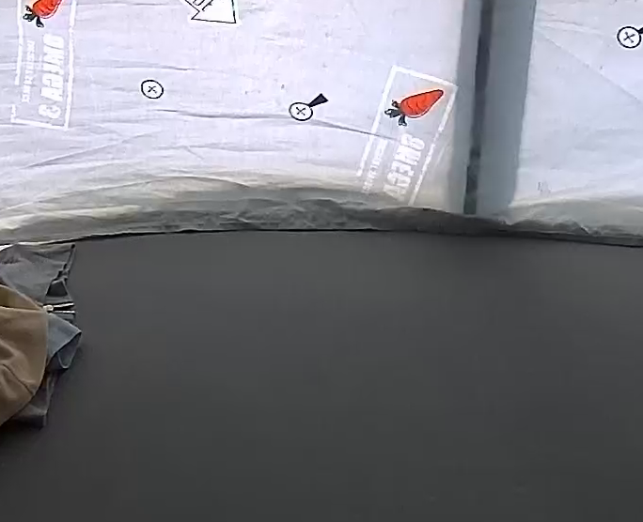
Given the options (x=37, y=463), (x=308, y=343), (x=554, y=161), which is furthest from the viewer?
(x=554, y=161)

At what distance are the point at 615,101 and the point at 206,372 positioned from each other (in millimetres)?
570

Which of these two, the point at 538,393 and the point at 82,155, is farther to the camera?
the point at 82,155

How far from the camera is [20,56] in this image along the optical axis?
83.3 centimetres

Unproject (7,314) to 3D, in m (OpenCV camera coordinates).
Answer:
(-0.325, 0.044, 0.680)

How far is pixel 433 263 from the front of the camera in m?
0.84

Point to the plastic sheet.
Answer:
[196, 121]

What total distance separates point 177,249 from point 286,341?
25.0cm

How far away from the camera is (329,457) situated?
582 millimetres

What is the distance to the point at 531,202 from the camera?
88.6 cm

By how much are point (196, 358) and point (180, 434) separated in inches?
4.27

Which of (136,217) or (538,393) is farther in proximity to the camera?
(136,217)

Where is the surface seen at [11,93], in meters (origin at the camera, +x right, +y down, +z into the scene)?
(-0.406, -0.238, 0.858)

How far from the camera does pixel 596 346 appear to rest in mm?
702

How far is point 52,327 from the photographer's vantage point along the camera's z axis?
71.2cm

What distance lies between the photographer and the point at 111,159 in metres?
0.92

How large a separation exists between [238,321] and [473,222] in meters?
0.34

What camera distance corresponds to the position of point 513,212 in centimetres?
89.5
